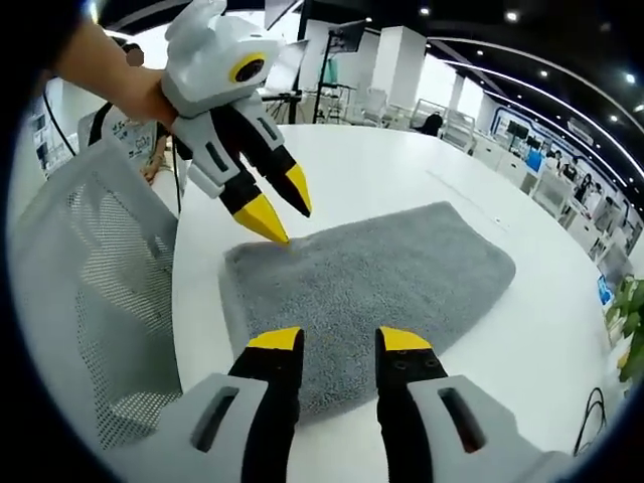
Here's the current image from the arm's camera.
Which is nearer in depth, point (360,342) or the towel at (372,277)?
a. point (360,342)
b. the towel at (372,277)
a
Length of the straight line joining point (398,60) and point (356,250)?
a. 394 inches
b. 84 inches
c. 182 inches
d. 39 inches
c
Relative to the camera, is point (331,260) farther off than point (491,131)?
a. Yes
b. No
b
Judging from the image, how far is the towel at (372,277) from point (360,342)?
a. 2 inches
b. 3 inches
c. 1 inch
b
How much distance separates the camera from point (356,250)?
a. 10 inches
b. 6 inches
a
What distance separates point (398,60) from the camera?
a. 244 inches
b. 58 inches
c. 119 inches
c
Along the viewing direction, how far away is point (217,318)?
a. 6 inches
b. 4 inches
a
camera to point (355,278) distance pls
a. 6 inches
b. 4 inches
c. 9 inches
c
